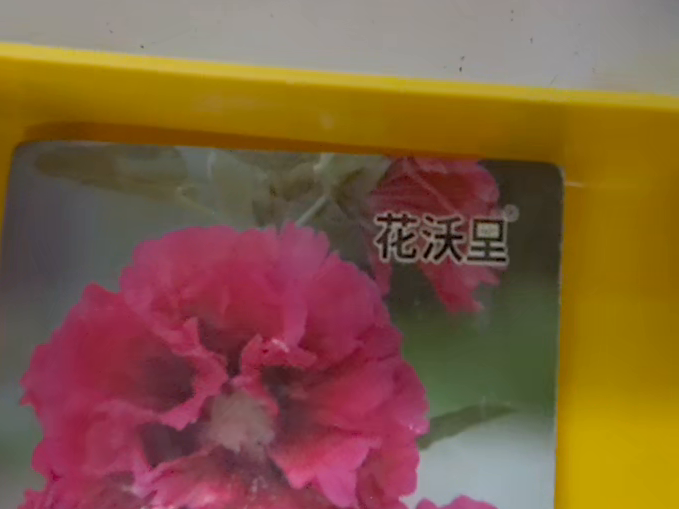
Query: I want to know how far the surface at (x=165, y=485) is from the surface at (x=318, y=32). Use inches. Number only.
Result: 8.2
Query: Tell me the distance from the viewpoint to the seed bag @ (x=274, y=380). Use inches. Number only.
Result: 5.2
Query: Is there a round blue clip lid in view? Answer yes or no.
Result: No.
